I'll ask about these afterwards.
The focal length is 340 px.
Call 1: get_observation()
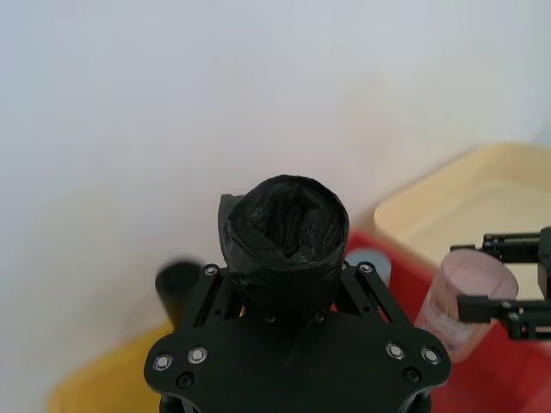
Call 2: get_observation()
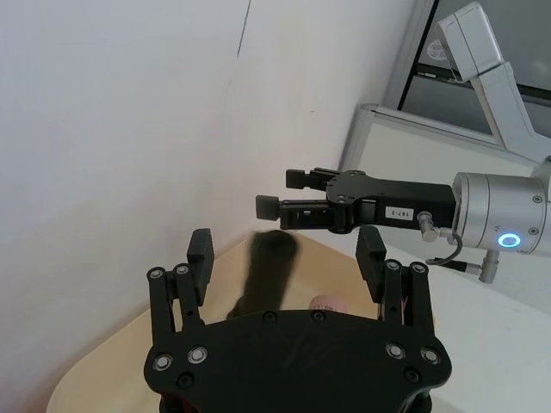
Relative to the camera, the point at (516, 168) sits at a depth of 58.3 cm.
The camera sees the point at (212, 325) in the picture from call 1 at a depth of 12.0 cm.
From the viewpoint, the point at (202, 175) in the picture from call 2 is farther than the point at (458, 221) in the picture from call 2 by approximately 9.0 cm.
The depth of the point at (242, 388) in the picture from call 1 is 9.8 cm.
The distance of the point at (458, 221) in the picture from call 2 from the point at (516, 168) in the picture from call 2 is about 46.7 cm.
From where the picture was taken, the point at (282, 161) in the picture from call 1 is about 34.8 cm away.
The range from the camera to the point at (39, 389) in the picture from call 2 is 25.2 cm.
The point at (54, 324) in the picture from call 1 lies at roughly 26.5 cm from the camera.
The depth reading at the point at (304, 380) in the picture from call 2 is 10.3 cm.
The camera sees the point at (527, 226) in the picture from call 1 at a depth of 49.8 cm.
